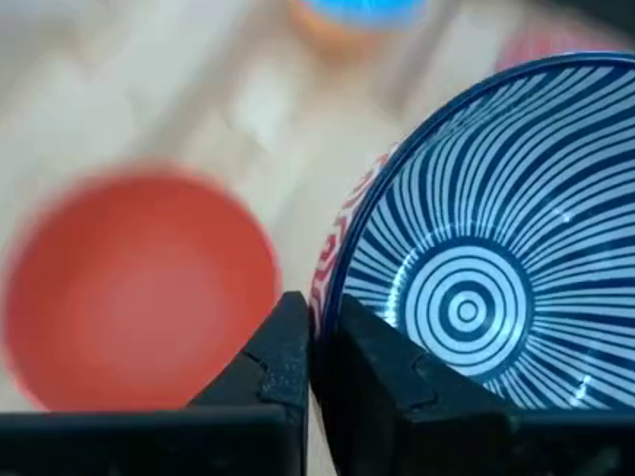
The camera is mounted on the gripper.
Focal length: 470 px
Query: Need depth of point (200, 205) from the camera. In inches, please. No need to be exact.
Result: About 12 inches.
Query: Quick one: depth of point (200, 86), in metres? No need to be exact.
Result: About 0.41 metres.
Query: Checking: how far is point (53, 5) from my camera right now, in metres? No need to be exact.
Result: About 0.41 metres.
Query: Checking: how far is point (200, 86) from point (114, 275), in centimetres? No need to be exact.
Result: About 19 centimetres.
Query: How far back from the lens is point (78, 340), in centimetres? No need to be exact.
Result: About 28 centimetres.
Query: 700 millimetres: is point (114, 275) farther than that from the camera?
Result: No.
